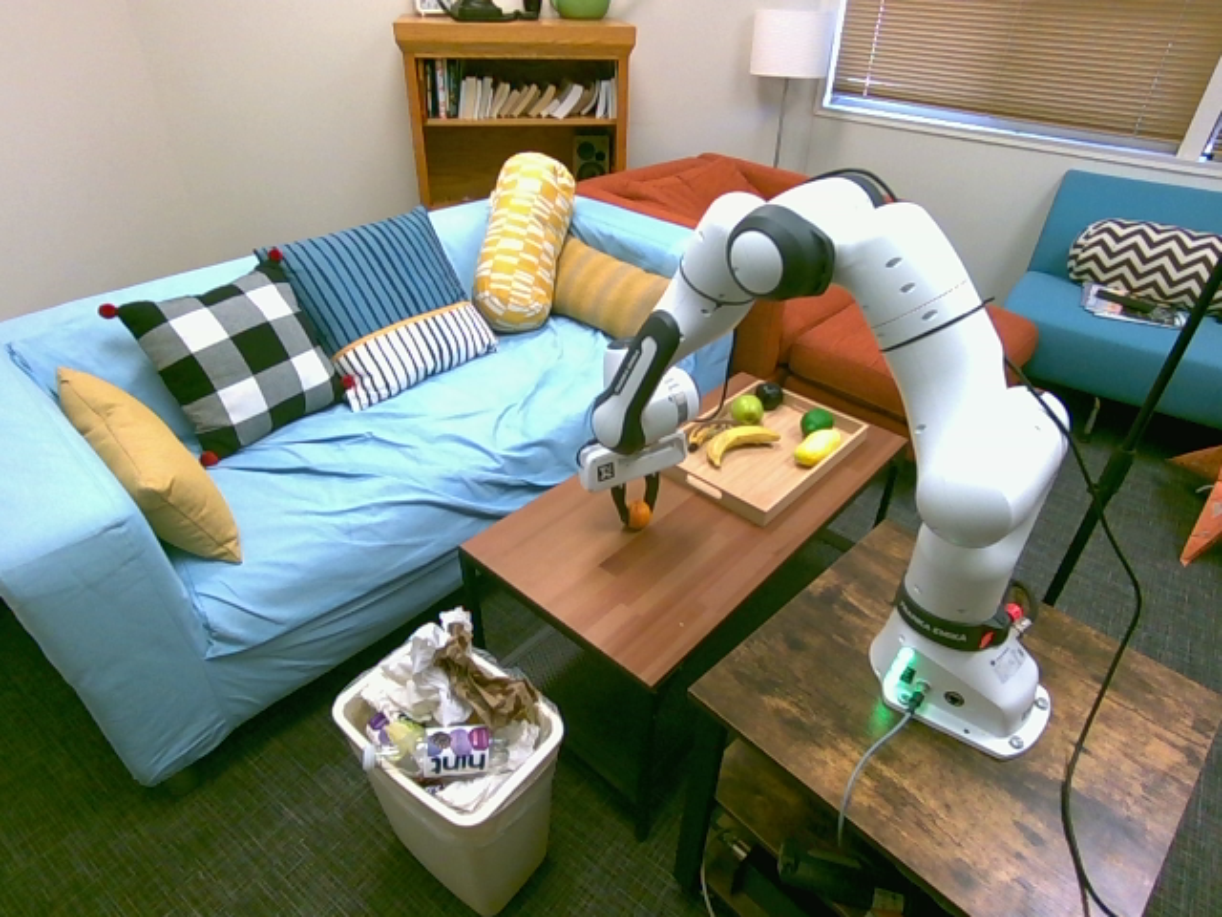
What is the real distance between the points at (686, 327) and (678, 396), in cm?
17.4
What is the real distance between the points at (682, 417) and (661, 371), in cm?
15.0
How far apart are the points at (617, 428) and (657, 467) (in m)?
0.248
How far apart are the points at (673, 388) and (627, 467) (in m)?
0.209
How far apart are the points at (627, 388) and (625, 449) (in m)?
0.099
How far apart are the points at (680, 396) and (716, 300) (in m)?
0.213
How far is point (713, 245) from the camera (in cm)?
93.6
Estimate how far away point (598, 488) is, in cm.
129.7
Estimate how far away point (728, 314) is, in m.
0.986
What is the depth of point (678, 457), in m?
1.348
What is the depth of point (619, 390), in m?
1.086
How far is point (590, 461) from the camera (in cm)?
126.6
